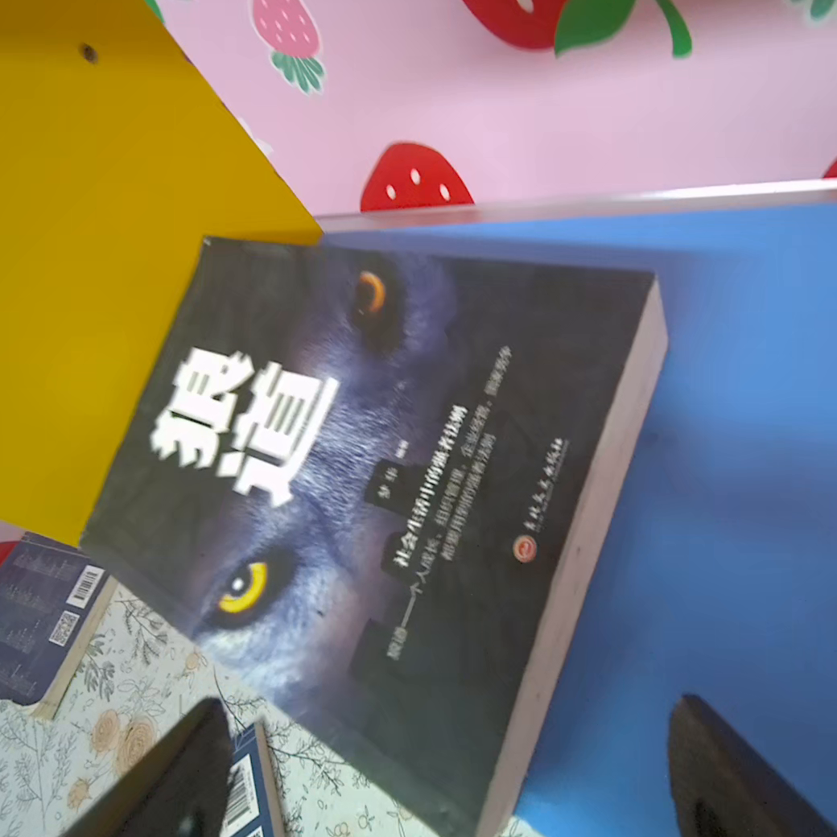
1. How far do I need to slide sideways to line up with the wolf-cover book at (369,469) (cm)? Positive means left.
2.3
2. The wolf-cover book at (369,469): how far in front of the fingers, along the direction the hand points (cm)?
8.5
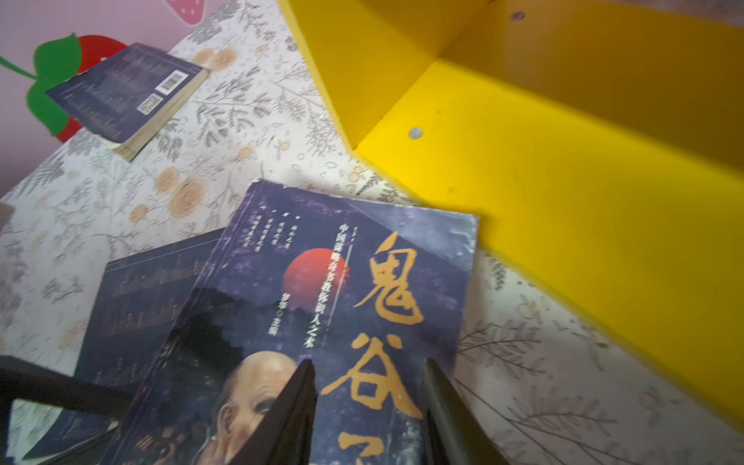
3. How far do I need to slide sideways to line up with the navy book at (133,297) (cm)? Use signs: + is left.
18.3
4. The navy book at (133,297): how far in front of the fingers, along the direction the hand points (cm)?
10.0
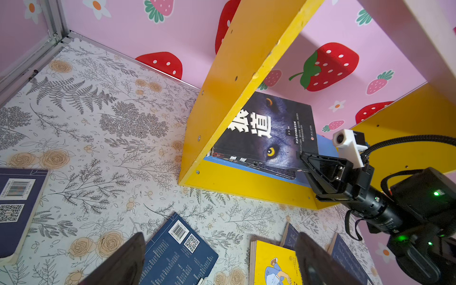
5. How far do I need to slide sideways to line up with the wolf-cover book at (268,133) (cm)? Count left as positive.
-9.7
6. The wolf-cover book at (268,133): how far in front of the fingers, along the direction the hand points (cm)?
23.3
